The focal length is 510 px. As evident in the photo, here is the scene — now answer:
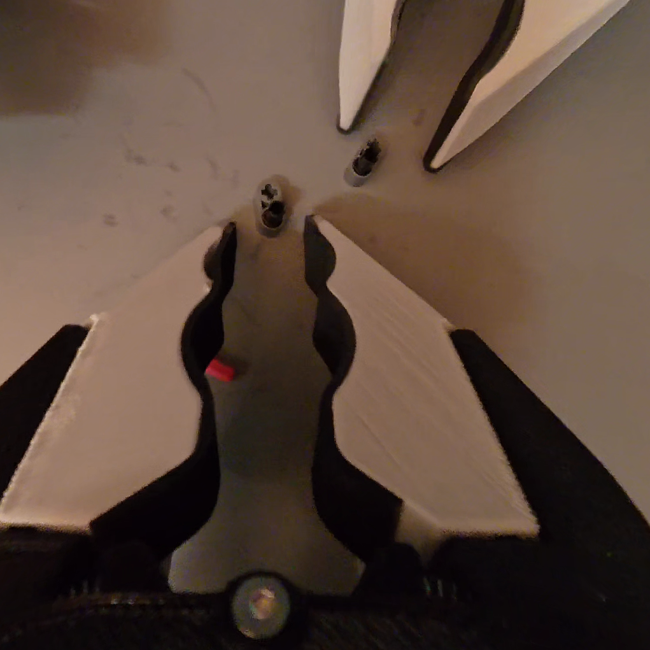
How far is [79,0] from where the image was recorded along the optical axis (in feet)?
0.48

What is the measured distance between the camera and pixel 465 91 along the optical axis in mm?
139

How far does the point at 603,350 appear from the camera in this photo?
17.9 cm

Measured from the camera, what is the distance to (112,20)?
0.15 metres

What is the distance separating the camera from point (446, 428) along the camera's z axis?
0.08m

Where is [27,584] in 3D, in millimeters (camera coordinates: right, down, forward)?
(-34, 29, 57)

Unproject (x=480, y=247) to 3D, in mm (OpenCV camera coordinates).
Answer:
(49, -27, 172)

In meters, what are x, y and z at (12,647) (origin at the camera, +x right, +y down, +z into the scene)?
(-0.030, 0.030, 0.049)

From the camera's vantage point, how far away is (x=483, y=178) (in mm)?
176

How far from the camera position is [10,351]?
13.2 centimetres

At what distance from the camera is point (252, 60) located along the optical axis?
0.16 meters

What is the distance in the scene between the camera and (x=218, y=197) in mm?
152
